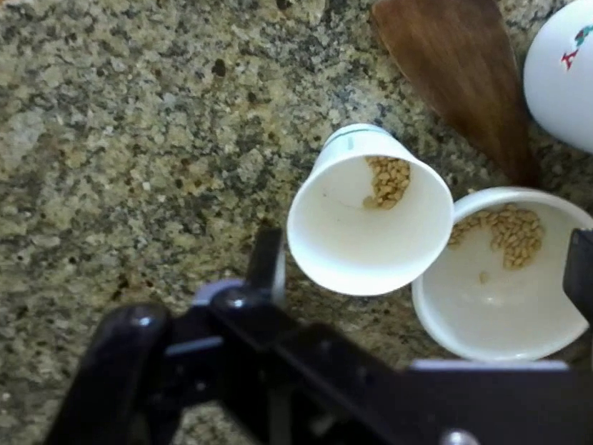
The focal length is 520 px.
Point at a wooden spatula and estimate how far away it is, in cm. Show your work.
Pixel: (439, 24)
Opposite edges: (430, 105), (516, 65)
Apparent size = sqrt((516 - 430)^2 + (105 - 65)^2) = 95 px
Physical size: about 6.2 cm
Distance from the camera = focal length * physical size / apparent size = 520 * 6.2 / 95 = 33.9 cm
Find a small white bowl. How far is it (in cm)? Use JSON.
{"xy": [506, 318], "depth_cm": 40.5}
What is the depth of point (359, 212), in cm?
37.9
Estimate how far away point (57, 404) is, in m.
0.481
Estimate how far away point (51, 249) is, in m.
0.420
